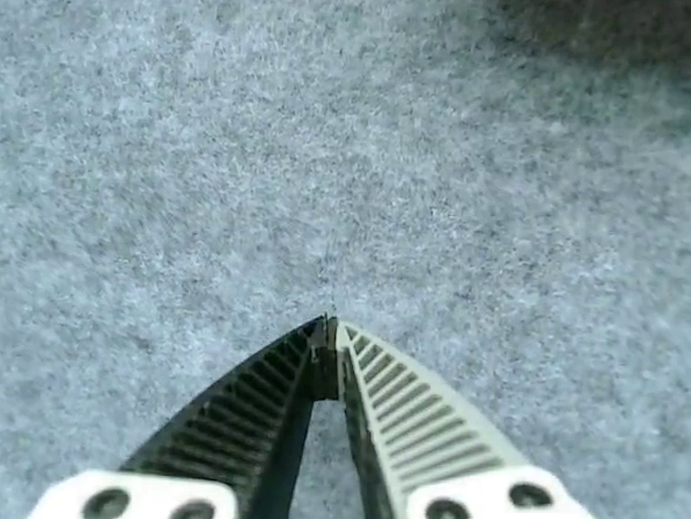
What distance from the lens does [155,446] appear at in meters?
0.086

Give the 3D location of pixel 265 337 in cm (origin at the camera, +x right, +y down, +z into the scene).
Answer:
(-2.1, 2.0, 13.7)

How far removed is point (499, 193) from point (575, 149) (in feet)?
0.068

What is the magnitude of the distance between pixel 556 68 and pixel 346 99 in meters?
0.052

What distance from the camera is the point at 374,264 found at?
0.440 feet

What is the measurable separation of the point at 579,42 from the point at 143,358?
0.136 m

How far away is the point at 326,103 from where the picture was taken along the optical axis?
0.442ft

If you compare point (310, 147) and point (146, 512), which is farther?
point (310, 147)

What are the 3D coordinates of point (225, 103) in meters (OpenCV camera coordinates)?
(-0.031, -0.041, 0.138)

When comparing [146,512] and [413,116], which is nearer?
[146,512]

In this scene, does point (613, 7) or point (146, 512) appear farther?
point (613, 7)

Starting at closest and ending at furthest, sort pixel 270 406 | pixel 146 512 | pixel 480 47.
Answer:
pixel 146 512, pixel 270 406, pixel 480 47

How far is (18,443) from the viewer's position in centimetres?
14.4

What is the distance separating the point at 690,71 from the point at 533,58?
0.122 ft

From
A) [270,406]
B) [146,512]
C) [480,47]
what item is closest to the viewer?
[146,512]

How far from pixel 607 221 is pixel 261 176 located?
0.087 m

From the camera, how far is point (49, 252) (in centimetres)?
14.3

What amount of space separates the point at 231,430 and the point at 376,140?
7.8 centimetres

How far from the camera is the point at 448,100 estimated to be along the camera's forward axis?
0.432ft

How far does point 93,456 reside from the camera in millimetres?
141

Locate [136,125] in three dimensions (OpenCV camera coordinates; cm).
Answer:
(-5.5, -3.6, 14.0)

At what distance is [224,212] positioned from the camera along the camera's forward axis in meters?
0.138

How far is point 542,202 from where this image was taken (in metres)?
0.130
